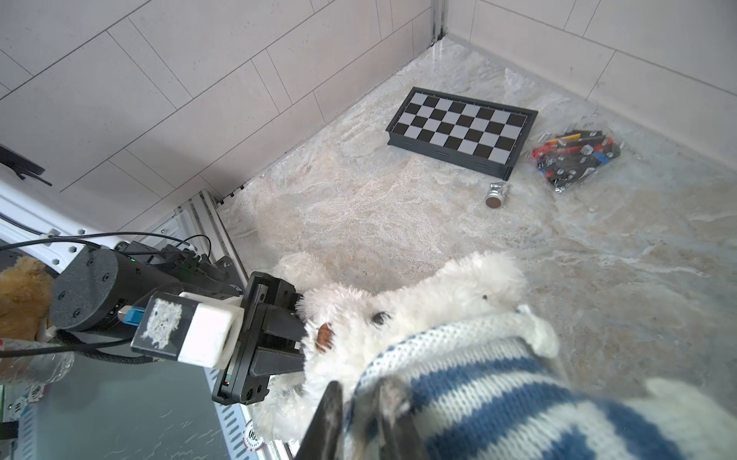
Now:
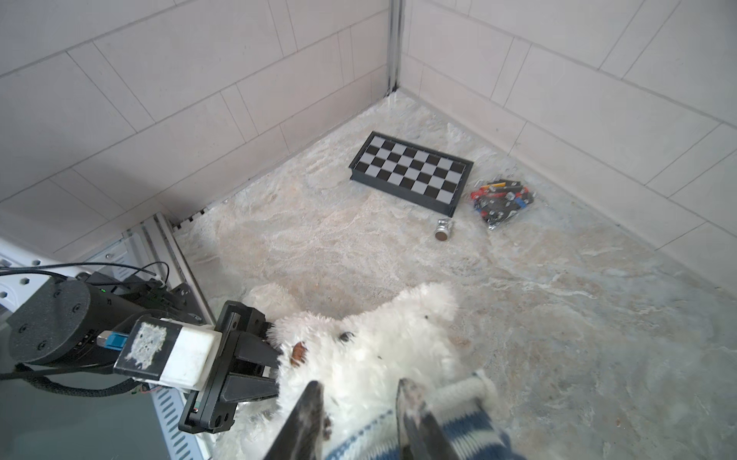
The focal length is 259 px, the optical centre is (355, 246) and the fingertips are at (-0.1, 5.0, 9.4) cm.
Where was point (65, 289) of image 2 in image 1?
[97, 258]
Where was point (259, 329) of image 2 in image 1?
[288, 301]
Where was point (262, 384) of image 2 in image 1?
[292, 360]
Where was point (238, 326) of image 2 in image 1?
[266, 298]
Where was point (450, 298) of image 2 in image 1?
[515, 272]
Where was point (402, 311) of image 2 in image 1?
[452, 289]
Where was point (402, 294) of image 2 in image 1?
[449, 266]
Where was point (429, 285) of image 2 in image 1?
[485, 255]
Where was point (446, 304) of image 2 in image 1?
[510, 279]
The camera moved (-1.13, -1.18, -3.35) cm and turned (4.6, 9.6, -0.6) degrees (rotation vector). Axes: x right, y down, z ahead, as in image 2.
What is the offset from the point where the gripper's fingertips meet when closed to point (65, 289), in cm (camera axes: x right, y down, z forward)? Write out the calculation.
In image 1: (97, 258)
Lens distortion: small
Corrected for the turn = (97, 258) rotated by (-4.6, -9.6, 0.6) degrees = (-11, 280)
Parallax in x = -11 - 65 = -76 px
Pixels from centre = -11 - 355 = -366 px
Depth = (focal length × move right - pixels from centre × move ahead) / parallax = (259 × (-1.13) - (-366) × (-3.35)) / (-76) = (-292.67 - 1226.1) / (-76) = -1518.77 / (-76) = 20.0 cm
Right of the camera ≈ -22.4 cm
Down from the camera ≈ 3.0 cm
Offset = (right, down, depth) - fingertips = (-22.4, 3.0, 20.0) - (-0.1, 5.0, 9.4) = (-22.3, -2.0, 10.6) cm
Would the fingertips close on that exact spot? no
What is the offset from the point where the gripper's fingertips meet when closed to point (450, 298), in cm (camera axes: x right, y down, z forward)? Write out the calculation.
In image 1: (515, 272)
Lens distortion: small, but non-square pixels can throw off triangulation
Depth ≈ 17.4 cm
Right of the camera ≈ 6.4 cm
Down from the camera ≈ 3.2 cm
Offset = (right, down, depth) - fingertips = (6.4, 3.2, 17.4) - (-0.1, 5.0, 9.4) = (6.5, -1.8, 8.0) cm
Would the fingertips close on that exact spot? no
